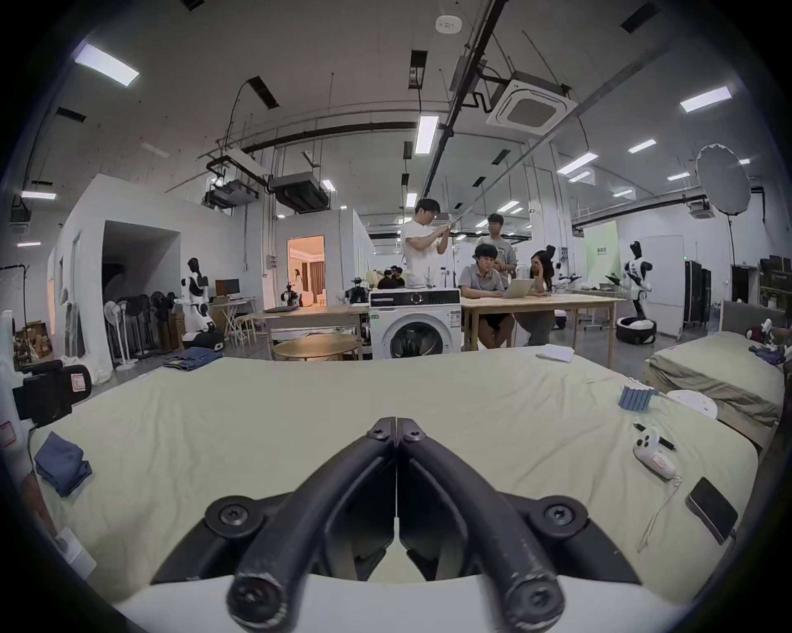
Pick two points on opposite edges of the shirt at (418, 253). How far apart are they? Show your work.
Real size ≈ 30.7 cm
Opposite edges: (404, 255), (437, 252)
Size in pixels = √((437 - 404)² + (255 - 252)²) = 33 px
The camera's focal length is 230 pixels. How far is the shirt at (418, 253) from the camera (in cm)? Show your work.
Depth = focal length × real size / size in pixels = 230 × 30.7 / 33 = 214.0 cm
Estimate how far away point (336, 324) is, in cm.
162.8
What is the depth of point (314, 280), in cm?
634.6
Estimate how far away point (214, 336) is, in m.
2.945
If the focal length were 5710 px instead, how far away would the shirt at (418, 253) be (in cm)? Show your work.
Depth = focal length × real size / size in pixels = 5710 × 30.7 / 33 = 5312.0 cm
